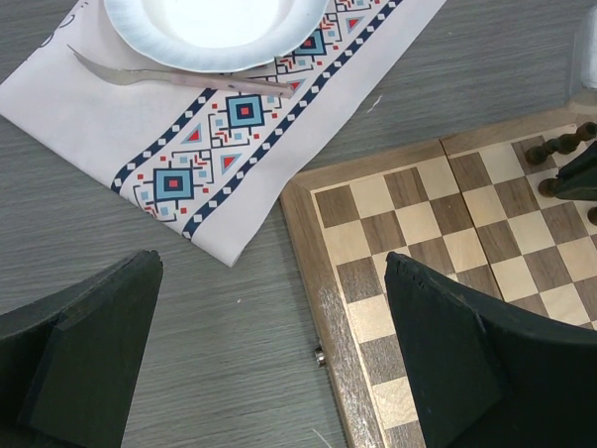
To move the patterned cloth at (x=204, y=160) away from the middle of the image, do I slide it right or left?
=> Left.
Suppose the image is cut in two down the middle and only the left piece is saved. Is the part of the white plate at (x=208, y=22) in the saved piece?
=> Yes.
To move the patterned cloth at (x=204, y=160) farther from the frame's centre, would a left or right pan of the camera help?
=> Right.
